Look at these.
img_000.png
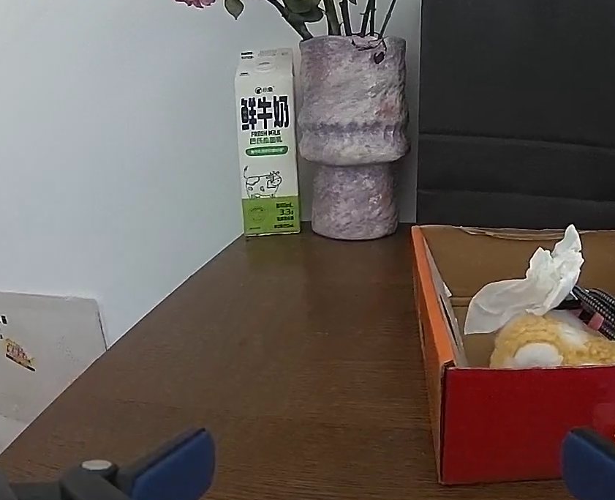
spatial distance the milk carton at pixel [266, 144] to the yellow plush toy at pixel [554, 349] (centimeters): 47.3
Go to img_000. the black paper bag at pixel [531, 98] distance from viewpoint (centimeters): 54.8
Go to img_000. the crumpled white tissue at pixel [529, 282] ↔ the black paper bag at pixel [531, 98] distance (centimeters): 33.2
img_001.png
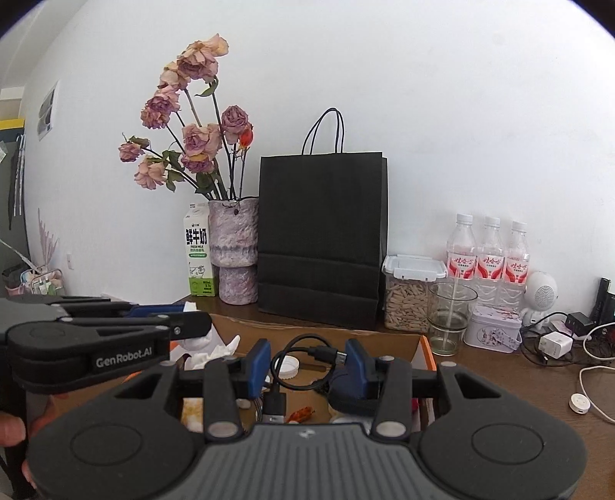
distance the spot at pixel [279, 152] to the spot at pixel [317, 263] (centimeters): 28.5
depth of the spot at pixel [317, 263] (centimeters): 54.4
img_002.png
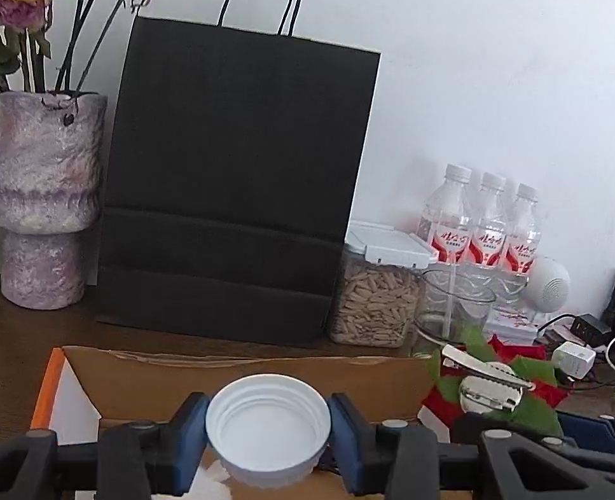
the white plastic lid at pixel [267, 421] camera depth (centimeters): 13.4
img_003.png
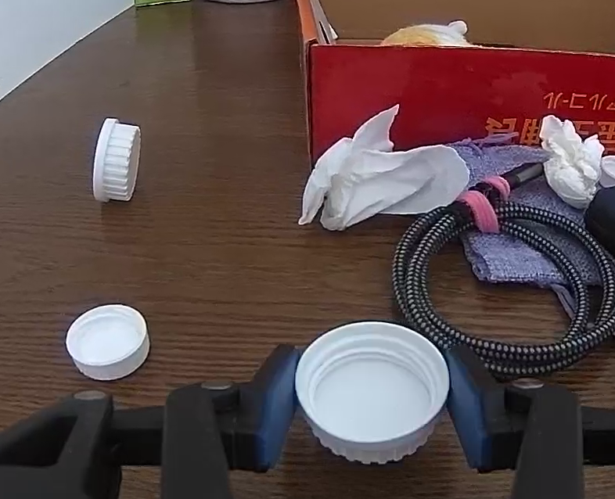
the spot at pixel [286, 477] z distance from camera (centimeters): 16.3
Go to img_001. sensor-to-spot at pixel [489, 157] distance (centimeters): 46.0
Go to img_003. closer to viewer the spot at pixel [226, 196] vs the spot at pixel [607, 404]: spot at pixel [607, 404]
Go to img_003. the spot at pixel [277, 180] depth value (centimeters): 29.9
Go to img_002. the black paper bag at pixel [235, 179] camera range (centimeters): 46.9
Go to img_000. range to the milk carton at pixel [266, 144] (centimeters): 66.1
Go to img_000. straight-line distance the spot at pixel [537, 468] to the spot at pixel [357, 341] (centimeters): 19.0
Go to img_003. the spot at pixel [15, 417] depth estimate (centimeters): 17.9
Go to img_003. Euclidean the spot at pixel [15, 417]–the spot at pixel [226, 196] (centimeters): 15.2
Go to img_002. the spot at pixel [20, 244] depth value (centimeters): 44.9
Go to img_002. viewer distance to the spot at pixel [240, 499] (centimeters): 29.0
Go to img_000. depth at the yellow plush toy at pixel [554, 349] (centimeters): 26.2
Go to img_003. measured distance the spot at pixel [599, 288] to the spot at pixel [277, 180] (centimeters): 16.6
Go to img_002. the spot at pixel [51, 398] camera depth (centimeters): 24.4
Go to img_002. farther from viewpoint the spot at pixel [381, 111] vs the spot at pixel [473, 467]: spot at pixel [381, 111]
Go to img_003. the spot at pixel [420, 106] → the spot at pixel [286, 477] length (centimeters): 18.4
